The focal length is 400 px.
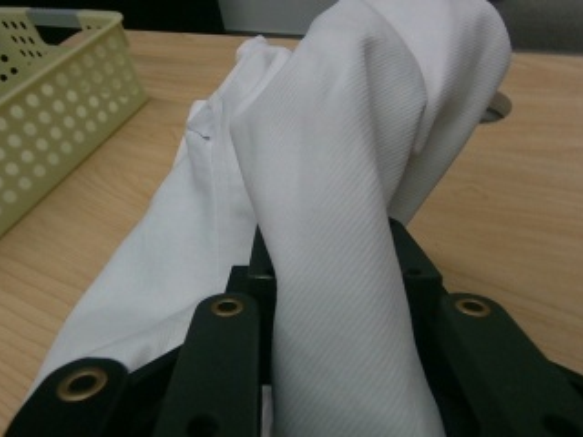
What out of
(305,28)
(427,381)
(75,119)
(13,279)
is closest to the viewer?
(427,381)

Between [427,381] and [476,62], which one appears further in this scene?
[476,62]

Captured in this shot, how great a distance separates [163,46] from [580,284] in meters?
0.486

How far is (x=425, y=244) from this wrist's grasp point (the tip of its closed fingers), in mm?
147

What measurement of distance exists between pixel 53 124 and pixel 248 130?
0.957ft

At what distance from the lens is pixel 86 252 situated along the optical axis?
0.283 meters

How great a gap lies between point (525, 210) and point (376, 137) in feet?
0.647

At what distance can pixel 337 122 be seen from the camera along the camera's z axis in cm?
8.5

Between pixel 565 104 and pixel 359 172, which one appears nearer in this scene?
pixel 359 172

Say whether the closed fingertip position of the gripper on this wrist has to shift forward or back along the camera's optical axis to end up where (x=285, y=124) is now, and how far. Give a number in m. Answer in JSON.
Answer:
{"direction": "back", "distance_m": 0.022}

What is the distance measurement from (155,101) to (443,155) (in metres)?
0.347

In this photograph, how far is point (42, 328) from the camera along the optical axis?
0.246m

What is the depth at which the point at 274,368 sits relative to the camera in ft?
0.251

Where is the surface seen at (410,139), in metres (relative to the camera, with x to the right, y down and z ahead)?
(0.029, -0.020, 0.097)

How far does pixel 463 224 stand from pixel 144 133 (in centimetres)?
28.4

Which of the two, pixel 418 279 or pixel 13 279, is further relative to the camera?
pixel 13 279

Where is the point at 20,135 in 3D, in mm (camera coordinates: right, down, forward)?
(-204, -63, 297)

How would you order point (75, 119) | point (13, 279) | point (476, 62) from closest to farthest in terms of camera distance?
point (476, 62) → point (13, 279) → point (75, 119)

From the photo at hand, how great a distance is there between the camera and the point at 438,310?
7.4 cm

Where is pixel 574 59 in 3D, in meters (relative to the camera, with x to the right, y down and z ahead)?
(0.241, -0.136, 0.334)

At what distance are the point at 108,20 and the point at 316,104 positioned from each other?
0.351 m

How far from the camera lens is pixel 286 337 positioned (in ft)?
0.247

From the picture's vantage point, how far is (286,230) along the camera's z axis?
3.22 inches

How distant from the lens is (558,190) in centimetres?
25.0

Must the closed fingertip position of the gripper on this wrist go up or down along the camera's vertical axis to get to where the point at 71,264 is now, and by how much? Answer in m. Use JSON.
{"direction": "down", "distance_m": 0.026}

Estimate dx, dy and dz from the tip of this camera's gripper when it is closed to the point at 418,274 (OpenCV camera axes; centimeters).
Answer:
(1.8, 0.5, -3.0)

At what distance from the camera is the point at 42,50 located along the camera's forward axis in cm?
42.9
